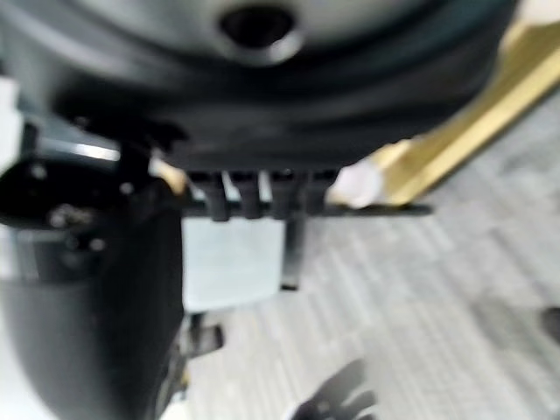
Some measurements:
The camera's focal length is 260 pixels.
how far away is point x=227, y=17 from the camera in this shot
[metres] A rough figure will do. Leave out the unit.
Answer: 0.04
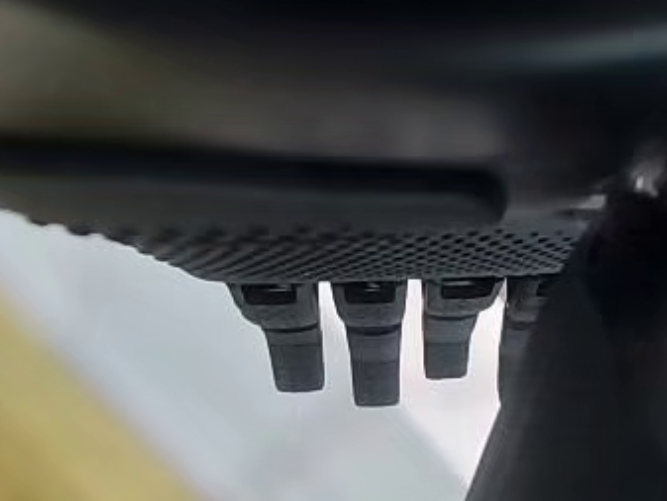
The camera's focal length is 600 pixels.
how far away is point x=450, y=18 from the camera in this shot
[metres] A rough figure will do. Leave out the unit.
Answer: 0.05
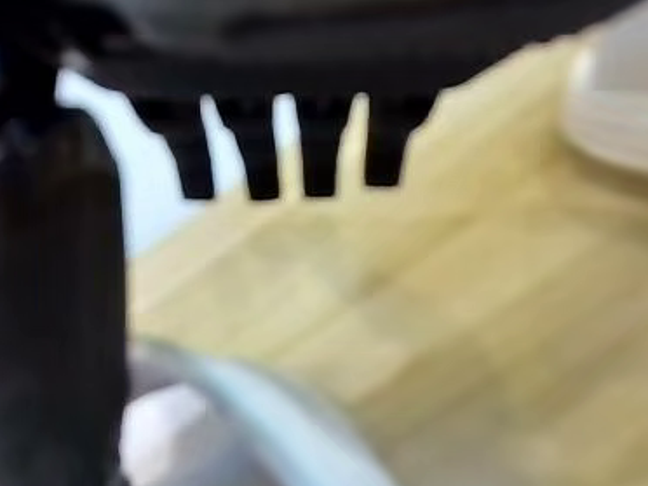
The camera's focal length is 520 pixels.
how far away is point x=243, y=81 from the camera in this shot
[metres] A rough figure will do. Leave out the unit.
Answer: 0.07
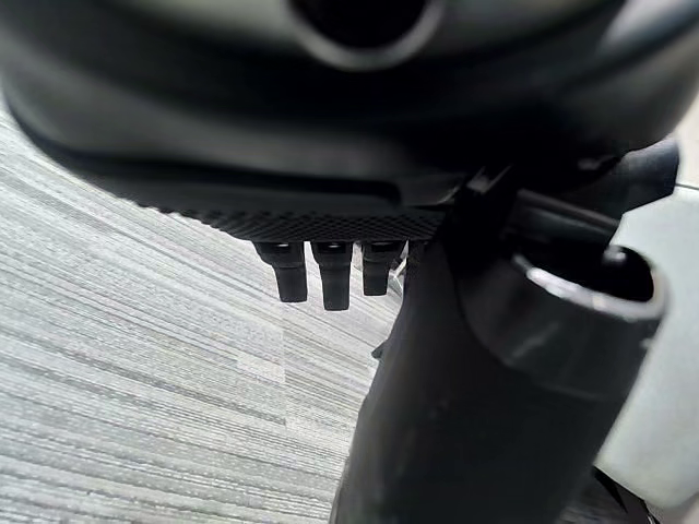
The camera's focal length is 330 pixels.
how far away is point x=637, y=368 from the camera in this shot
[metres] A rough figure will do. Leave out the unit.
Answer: 0.06
